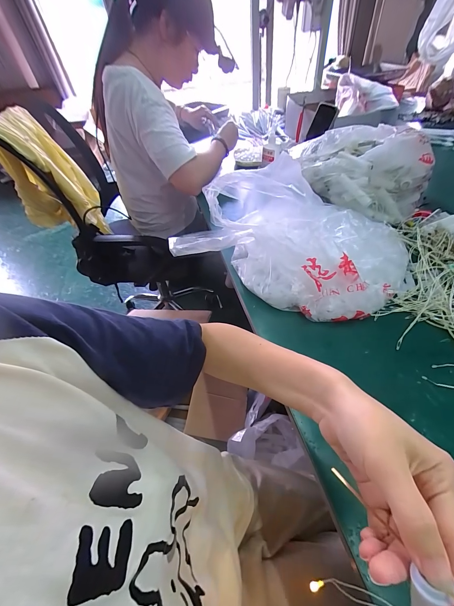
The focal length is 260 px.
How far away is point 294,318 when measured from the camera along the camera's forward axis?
42.8 centimetres

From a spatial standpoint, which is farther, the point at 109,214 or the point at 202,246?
the point at 109,214

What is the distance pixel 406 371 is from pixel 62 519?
0.387 m

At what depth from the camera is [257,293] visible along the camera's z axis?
17.66 inches

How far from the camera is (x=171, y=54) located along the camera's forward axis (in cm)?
72.5

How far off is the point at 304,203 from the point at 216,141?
52.4 cm

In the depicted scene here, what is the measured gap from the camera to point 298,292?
0.412m

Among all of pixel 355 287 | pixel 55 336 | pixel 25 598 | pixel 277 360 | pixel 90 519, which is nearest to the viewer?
pixel 25 598

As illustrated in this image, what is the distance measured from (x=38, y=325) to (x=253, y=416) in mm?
635

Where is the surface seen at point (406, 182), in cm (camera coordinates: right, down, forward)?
(36.7, -23.7, 52.8)

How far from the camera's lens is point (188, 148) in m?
0.723

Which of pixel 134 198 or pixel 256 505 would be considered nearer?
pixel 256 505

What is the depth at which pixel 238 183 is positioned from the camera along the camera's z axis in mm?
439

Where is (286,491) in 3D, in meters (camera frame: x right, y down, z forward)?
(0.117, 0.374, 0.458)

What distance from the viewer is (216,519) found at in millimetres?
359

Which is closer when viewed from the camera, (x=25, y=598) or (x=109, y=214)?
(x=25, y=598)

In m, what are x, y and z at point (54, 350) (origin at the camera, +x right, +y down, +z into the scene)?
(-0.120, 0.036, 0.184)

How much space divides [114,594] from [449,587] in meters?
0.185

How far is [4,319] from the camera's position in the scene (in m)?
0.172

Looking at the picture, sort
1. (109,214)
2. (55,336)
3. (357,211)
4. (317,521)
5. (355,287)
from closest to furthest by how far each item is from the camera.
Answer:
(55,336)
(355,287)
(317,521)
(357,211)
(109,214)

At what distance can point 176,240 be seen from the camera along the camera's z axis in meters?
0.464

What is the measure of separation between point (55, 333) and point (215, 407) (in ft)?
2.654

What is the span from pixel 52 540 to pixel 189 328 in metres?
0.212
